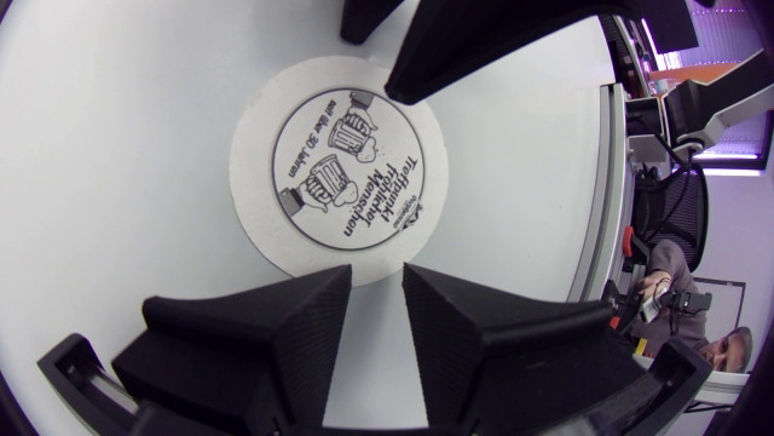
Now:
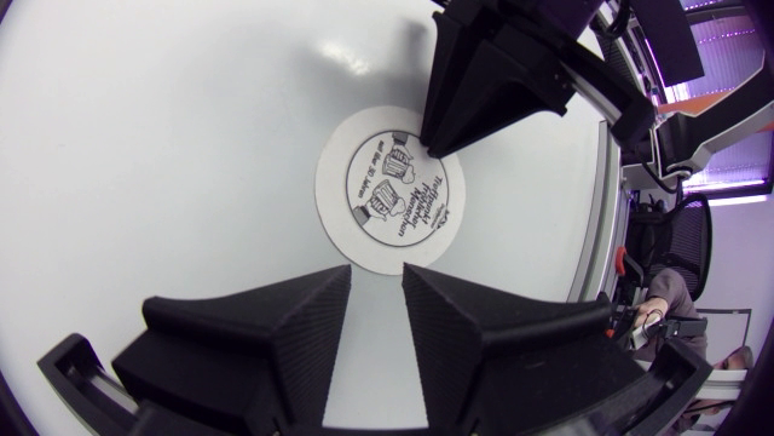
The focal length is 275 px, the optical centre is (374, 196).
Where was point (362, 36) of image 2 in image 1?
out of view
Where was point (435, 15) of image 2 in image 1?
out of view
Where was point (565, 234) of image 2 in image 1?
[570, 214]
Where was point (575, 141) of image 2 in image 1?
[577, 105]
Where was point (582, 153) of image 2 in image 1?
[585, 119]
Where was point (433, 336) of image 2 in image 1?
on the gripper
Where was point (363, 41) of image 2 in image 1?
out of view
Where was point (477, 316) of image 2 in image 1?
on the gripper
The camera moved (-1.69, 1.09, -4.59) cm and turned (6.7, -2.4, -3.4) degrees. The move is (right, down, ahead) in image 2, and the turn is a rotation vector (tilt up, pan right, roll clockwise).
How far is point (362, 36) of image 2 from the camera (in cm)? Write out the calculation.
Match in image 1: out of view, so can't triangulate
Depth by eye: about 16.2 cm
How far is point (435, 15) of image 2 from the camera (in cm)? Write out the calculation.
Match in image 1: out of view, so can't triangulate
Depth by eye: about 12.9 cm
